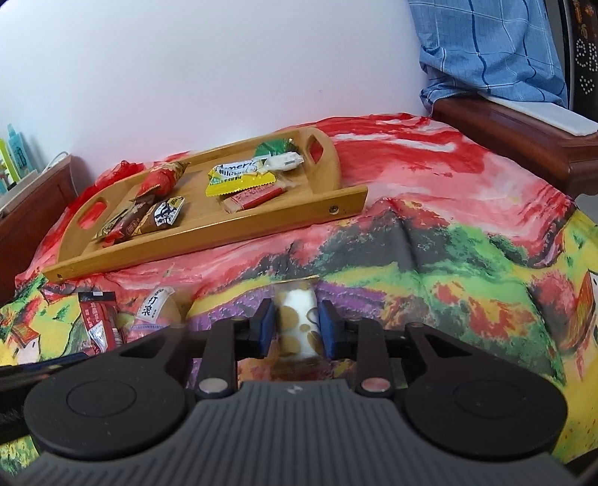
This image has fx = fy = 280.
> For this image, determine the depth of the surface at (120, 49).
457 millimeters.
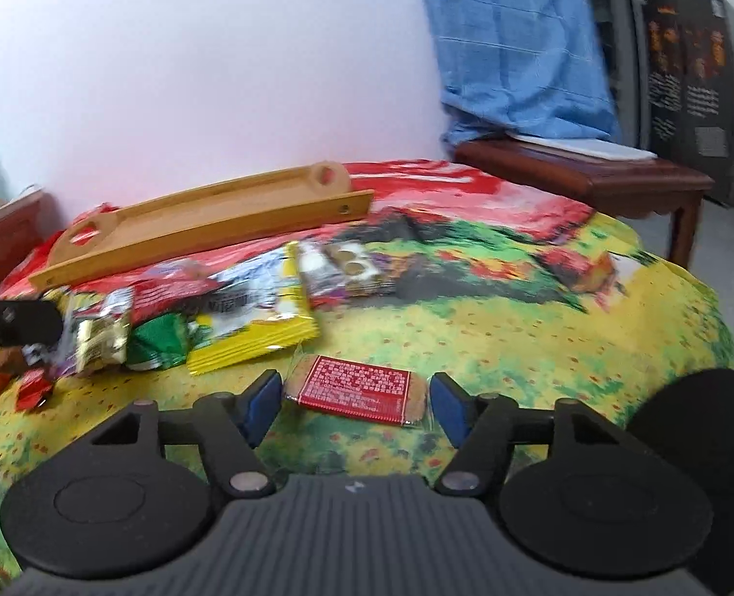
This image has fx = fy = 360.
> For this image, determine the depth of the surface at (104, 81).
518 millimeters.
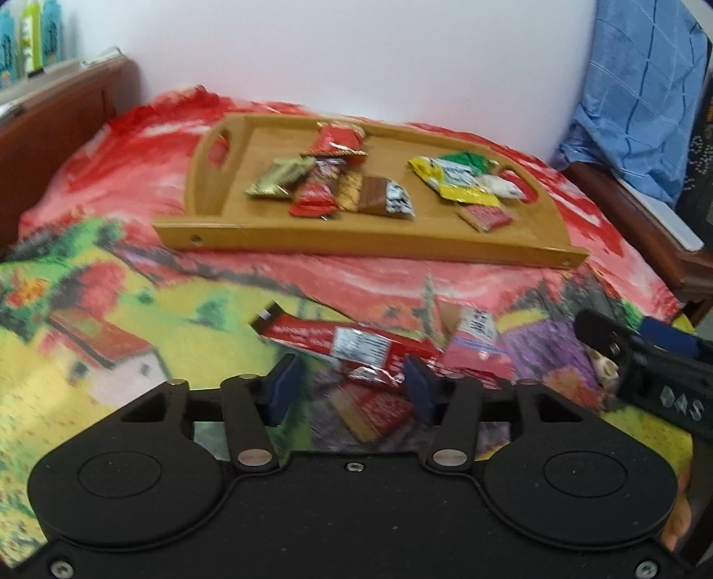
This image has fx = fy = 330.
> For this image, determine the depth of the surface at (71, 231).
224 millimeters.
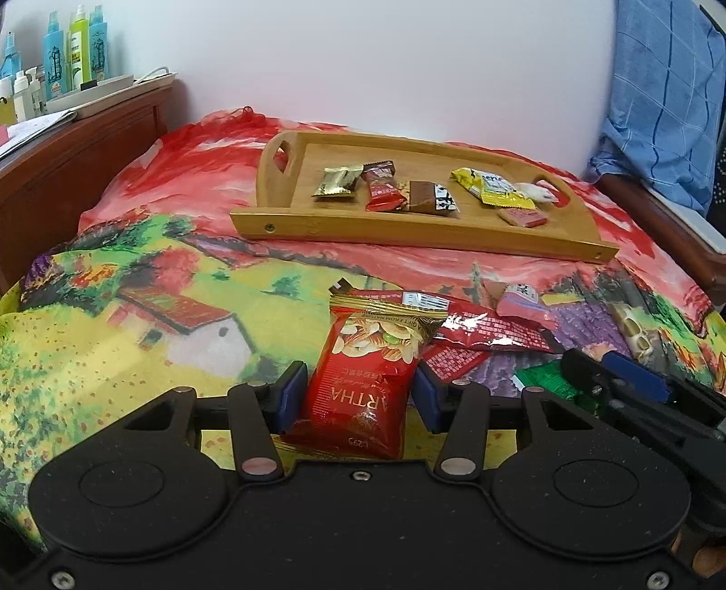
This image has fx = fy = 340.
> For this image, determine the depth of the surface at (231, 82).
563 millimeters.
